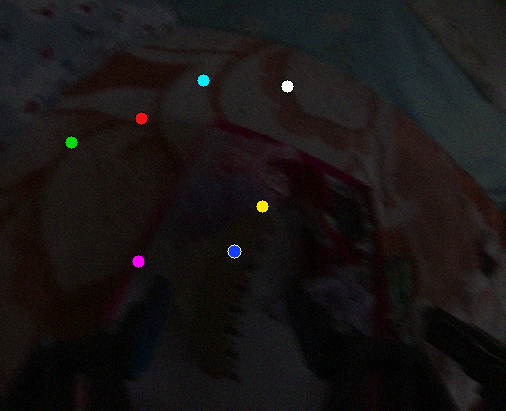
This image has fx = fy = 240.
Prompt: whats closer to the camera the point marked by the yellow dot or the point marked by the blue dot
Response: The point marked by the blue dot.

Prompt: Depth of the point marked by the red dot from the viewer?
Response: Roughly 0.254m.

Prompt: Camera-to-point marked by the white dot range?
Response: Roughly 0.385m.

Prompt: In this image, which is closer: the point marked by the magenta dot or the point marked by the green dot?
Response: The point marked by the magenta dot.

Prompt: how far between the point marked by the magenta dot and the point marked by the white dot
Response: Roughly 0.377m.

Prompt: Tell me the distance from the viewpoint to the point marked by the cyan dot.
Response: Roughly 0.333m.

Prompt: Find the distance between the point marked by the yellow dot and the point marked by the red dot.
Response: Roughly 0.194m.

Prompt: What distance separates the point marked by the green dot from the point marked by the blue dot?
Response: Roughly 0.219m.

